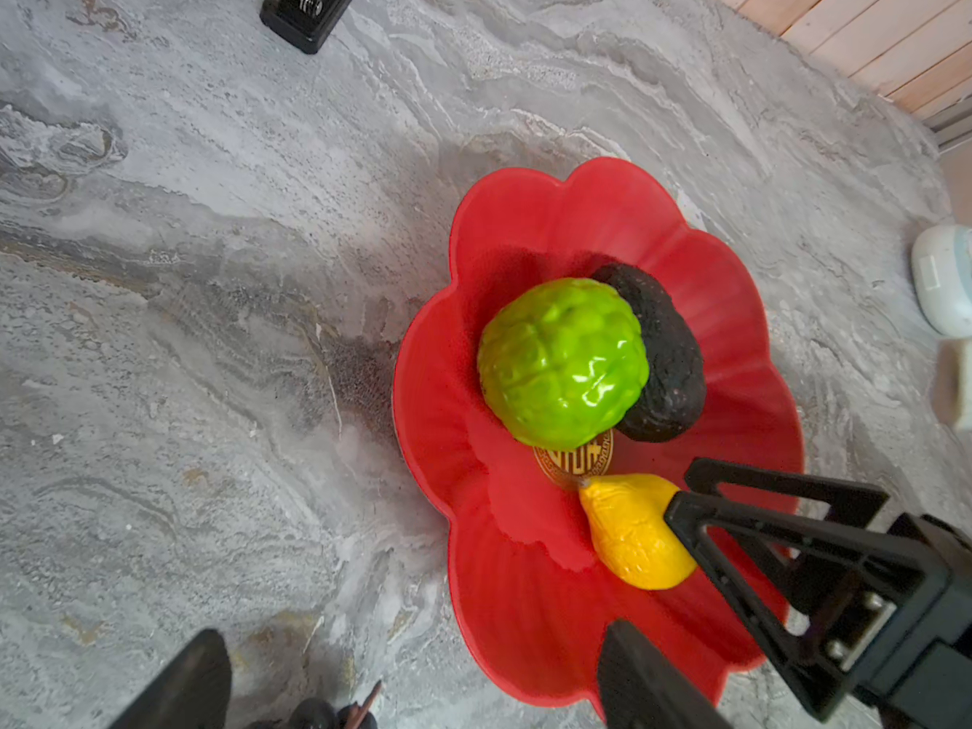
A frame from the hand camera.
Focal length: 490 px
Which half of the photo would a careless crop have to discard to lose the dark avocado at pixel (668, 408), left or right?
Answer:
right
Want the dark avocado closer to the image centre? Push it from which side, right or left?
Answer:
right
